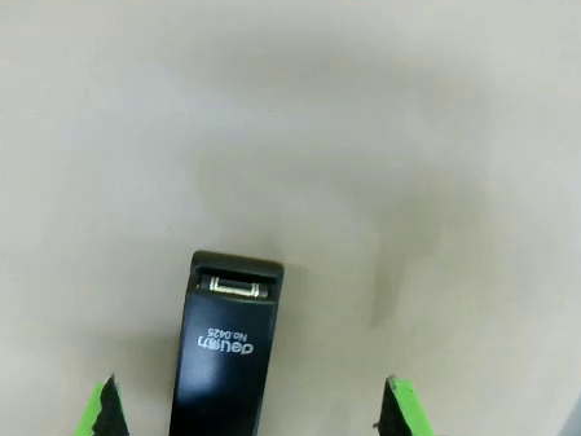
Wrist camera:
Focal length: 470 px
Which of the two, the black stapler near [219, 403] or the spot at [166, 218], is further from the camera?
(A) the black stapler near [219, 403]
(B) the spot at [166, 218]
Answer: (B) the spot at [166, 218]
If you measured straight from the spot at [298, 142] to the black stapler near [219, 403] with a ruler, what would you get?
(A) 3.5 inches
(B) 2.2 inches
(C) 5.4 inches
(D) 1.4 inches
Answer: (A) 3.5 inches
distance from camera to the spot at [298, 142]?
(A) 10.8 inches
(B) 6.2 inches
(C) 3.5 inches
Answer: (B) 6.2 inches
